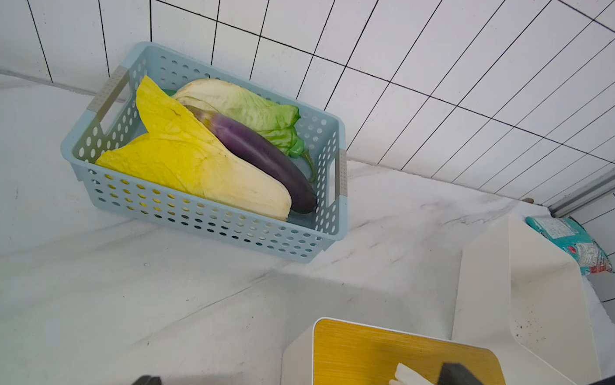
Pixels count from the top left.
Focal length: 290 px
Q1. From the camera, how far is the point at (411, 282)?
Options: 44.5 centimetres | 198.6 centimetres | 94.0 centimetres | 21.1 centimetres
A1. 44.5 centimetres

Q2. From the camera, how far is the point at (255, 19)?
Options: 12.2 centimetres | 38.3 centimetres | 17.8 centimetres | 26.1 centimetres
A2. 38.3 centimetres

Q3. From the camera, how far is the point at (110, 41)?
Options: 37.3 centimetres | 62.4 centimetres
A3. 37.3 centimetres

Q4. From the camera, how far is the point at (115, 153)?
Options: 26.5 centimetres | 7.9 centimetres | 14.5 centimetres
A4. 26.5 centimetres

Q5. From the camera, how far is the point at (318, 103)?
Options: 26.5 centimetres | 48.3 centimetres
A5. 48.3 centimetres

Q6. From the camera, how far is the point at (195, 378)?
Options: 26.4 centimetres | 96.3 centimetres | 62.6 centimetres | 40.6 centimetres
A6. 26.4 centimetres

